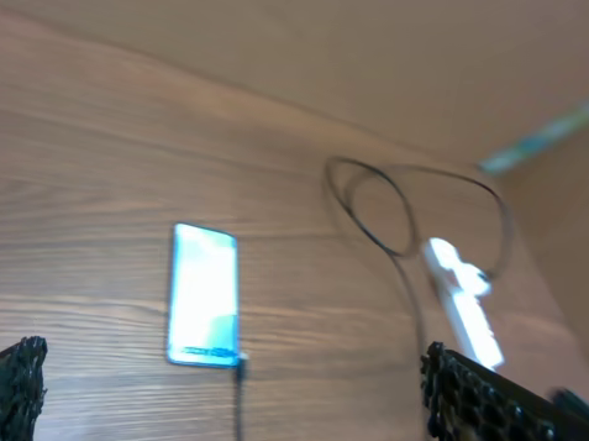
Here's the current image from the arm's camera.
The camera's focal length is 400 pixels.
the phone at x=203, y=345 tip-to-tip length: 155mm
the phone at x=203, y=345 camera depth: 410mm
